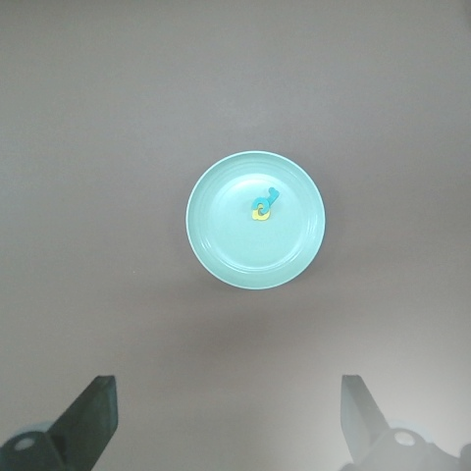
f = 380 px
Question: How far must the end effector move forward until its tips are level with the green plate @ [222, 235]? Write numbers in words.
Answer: Forty centimetres

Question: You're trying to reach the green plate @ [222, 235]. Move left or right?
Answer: Left

